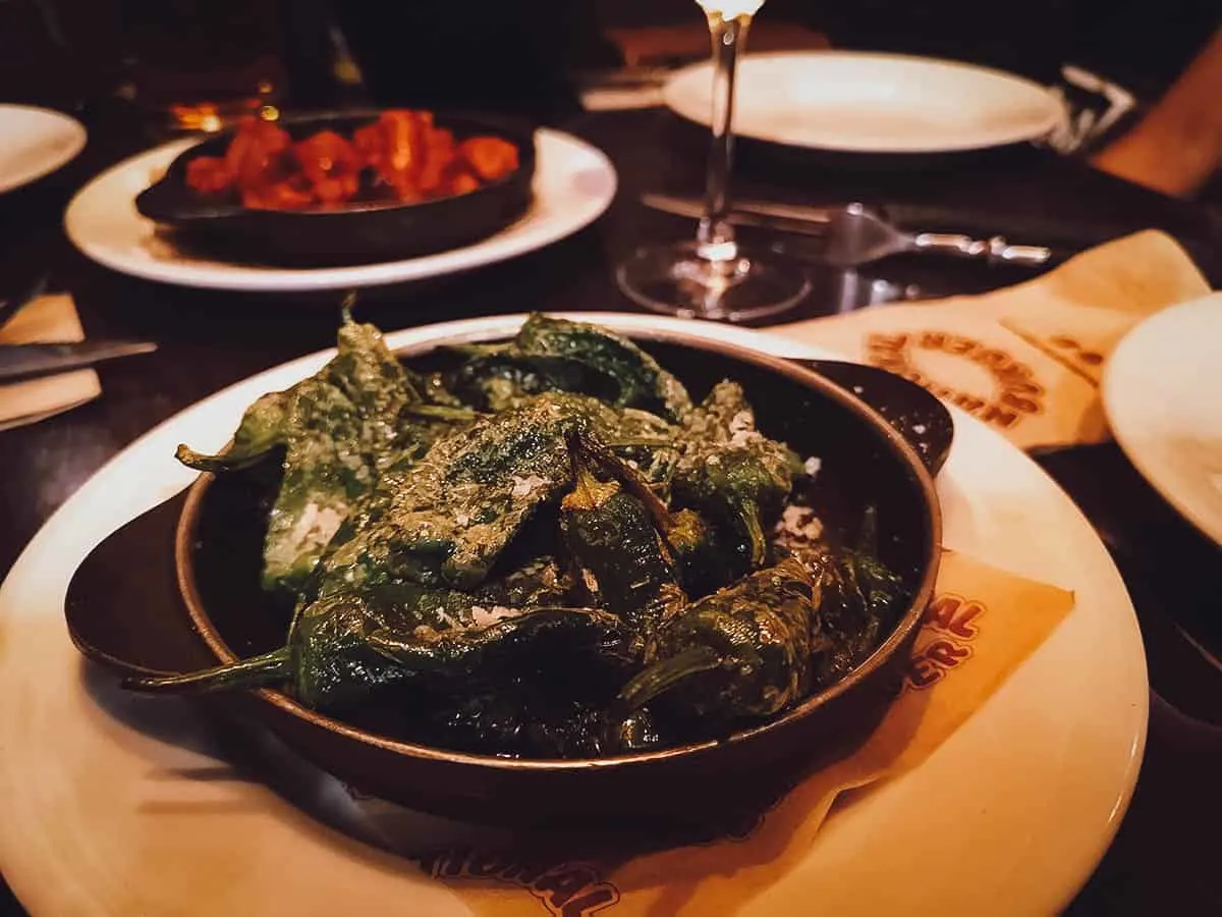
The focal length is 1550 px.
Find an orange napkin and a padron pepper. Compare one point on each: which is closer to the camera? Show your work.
Orange napkin: at (1021, 336), depth ≈ 51.0 cm
Padron pepper: at (392, 647), depth ≈ 32.7 cm
Comparison: 32.7 < 51.0
Closer: padron pepper
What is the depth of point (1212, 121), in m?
0.763
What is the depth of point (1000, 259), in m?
0.574
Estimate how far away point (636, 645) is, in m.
0.332
